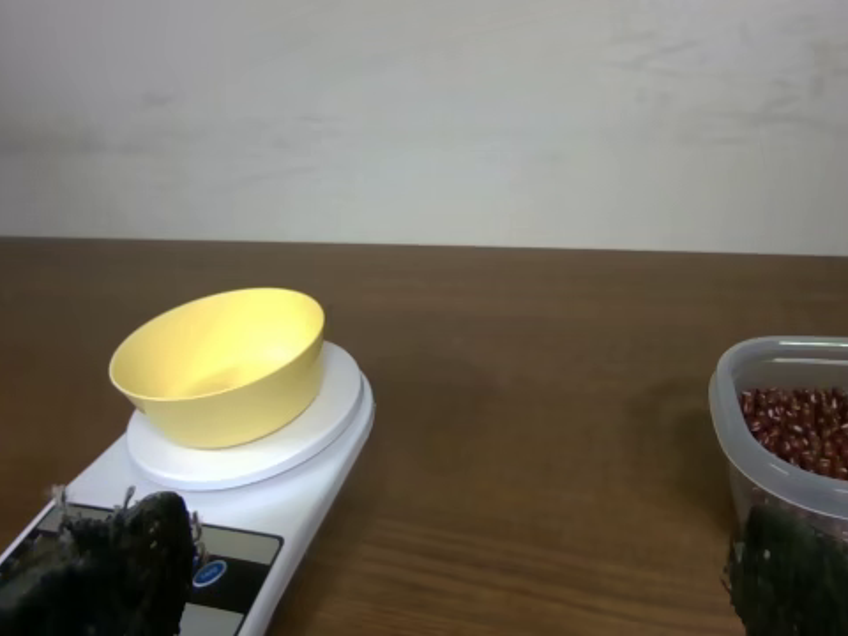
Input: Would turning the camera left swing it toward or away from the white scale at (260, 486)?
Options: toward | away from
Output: toward
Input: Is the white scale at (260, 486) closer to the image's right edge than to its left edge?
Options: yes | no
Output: no
